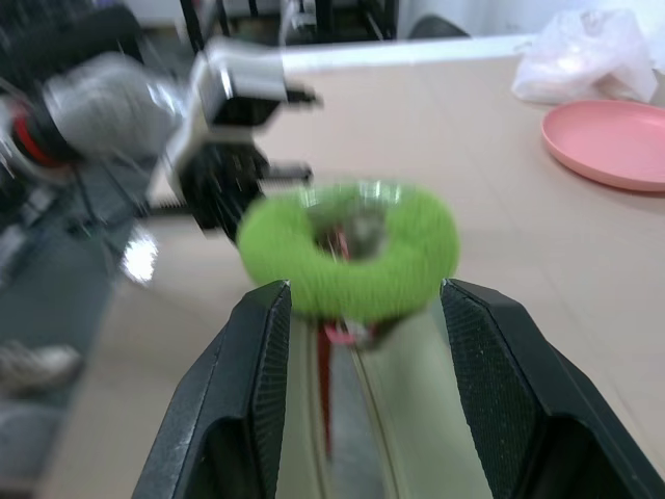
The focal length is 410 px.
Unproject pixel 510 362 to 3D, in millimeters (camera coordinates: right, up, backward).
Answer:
(29, -18, -65)

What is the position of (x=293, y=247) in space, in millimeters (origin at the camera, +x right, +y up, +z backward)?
(-12, 1, -143)

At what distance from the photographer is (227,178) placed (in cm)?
24.3

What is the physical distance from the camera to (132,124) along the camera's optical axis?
289 millimetres

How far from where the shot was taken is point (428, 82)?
65.0 cm

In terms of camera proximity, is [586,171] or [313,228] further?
[586,171]

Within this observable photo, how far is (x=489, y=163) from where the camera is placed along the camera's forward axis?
482 millimetres

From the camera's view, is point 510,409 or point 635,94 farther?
point 635,94

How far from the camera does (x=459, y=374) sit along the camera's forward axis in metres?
0.090

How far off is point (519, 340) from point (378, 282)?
0.070 metres

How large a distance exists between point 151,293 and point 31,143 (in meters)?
0.144

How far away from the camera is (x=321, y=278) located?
0.448ft

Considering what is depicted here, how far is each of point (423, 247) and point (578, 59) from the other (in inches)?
25.01

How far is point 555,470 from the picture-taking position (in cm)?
6.1

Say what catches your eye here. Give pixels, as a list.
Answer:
- green plush keychain (348, 250)

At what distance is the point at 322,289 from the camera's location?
13.6 cm

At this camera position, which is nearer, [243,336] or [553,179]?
[243,336]

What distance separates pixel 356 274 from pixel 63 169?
0.282 metres
